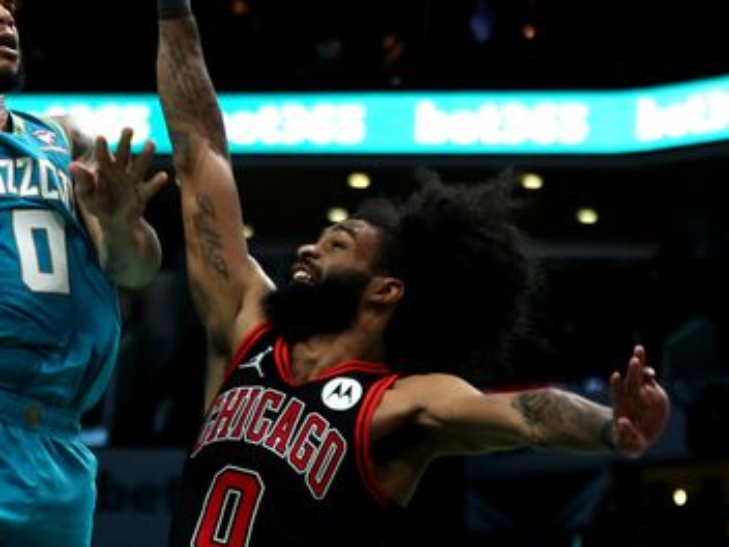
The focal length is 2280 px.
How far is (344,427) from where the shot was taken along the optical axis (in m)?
6.02

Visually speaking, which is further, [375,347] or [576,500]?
[576,500]

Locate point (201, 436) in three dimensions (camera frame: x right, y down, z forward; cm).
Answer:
(-44, 45, 623)

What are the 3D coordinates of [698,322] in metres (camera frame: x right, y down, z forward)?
(3.19, 0.46, 21.92)

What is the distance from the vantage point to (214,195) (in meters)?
6.62

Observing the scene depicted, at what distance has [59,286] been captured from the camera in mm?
6235

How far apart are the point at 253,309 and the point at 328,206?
1932 cm

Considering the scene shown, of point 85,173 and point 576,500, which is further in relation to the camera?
point 576,500

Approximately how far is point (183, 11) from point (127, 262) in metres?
0.95

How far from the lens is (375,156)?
22633 mm

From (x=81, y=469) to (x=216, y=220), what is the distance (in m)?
0.85

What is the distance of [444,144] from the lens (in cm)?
2237

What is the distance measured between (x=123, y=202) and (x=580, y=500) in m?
17.2

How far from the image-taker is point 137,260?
6.33m

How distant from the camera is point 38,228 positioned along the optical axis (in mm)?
6287

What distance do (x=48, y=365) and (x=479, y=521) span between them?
17162 mm

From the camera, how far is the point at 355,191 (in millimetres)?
25108

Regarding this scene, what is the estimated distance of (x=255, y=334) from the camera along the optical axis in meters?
6.45

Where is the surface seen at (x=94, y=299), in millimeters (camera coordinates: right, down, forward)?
(-756, 72, 6348)

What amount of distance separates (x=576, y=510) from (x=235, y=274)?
16.6m
